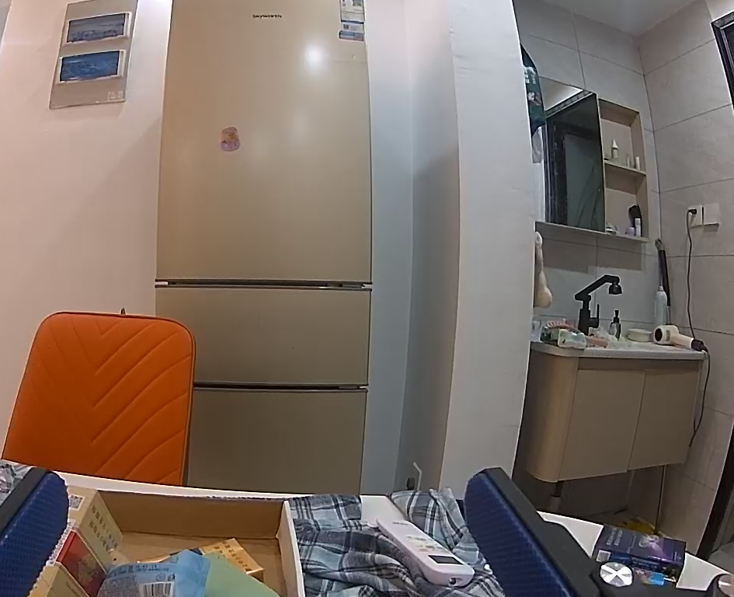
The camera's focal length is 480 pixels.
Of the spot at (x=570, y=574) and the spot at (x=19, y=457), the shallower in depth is the spot at (x=570, y=574).
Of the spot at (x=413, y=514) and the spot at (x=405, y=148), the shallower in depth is the spot at (x=413, y=514).
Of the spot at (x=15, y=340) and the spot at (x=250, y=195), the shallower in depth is the spot at (x=250, y=195).
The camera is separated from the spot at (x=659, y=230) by one hundred ninety centimetres.
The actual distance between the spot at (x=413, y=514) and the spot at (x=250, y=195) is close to eighty-five centimetres.
